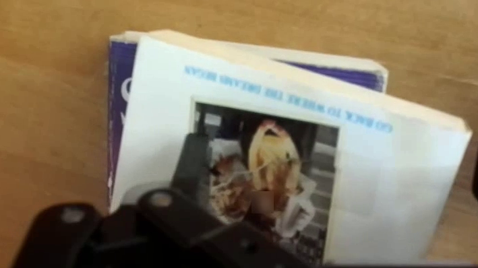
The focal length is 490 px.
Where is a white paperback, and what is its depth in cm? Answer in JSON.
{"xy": [335, 155], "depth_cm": 15.4}
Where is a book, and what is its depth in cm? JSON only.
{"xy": [362, 72], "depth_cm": 16.5}
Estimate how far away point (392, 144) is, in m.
0.149
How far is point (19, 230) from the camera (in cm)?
26.2
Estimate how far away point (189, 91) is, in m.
0.161
